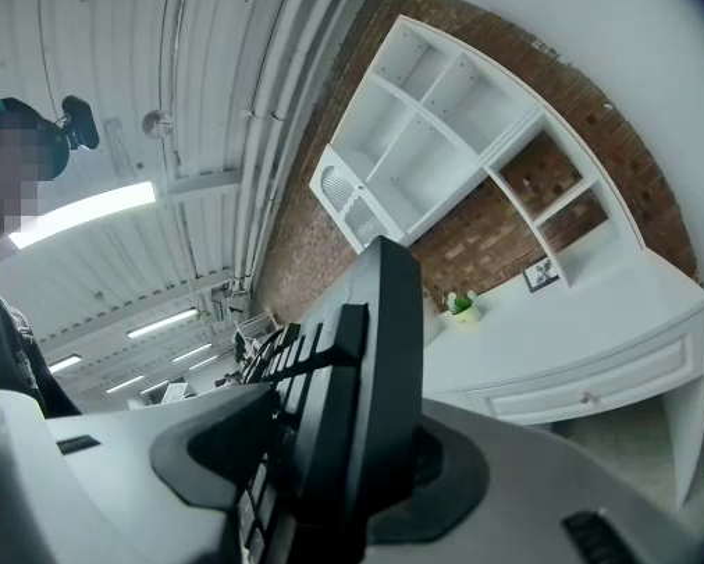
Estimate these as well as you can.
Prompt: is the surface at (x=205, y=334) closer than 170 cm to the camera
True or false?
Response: false

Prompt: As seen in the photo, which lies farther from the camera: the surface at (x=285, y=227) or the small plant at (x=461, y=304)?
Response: the surface at (x=285, y=227)

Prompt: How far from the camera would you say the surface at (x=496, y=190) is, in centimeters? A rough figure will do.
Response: 86 cm

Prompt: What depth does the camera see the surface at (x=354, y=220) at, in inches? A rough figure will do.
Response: 44 in

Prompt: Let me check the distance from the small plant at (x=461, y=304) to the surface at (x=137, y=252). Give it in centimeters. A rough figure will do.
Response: 317 cm

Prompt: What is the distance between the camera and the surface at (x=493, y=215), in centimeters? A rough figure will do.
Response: 90 cm

